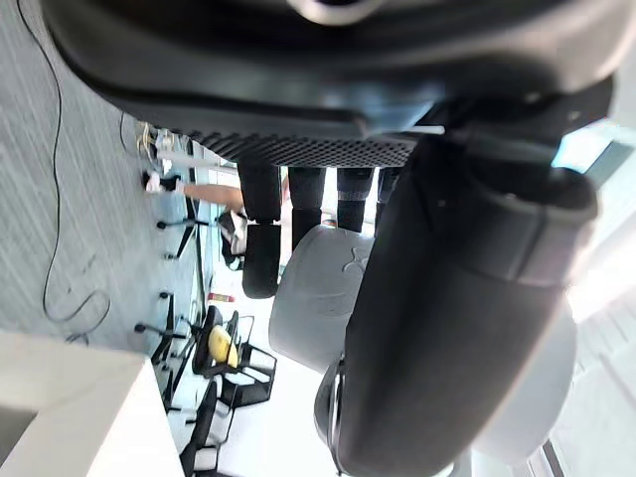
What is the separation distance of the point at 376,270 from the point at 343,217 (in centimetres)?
9.4

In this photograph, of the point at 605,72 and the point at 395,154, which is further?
the point at 395,154

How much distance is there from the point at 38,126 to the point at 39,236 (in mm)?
403

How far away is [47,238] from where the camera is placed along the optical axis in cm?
116.2

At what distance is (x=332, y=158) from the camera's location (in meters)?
0.09

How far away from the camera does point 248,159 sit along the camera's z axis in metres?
0.09

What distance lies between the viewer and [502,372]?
0.170ft

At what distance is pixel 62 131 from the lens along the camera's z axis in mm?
1126

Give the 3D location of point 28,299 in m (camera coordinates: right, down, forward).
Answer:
(-1.180, 0.181, 1.125)

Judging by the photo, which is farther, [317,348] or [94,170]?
[94,170]

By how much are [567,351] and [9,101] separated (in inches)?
55.99

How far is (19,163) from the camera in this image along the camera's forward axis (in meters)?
0.97

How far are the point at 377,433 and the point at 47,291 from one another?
1669mm

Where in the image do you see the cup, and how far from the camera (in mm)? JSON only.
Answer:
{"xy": [318, 299], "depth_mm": 124}

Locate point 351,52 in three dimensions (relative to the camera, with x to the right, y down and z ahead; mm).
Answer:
(2, -26, 39)

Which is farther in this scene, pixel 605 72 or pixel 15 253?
pixel 15 253

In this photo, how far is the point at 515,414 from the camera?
105mm

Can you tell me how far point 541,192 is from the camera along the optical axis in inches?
1.72
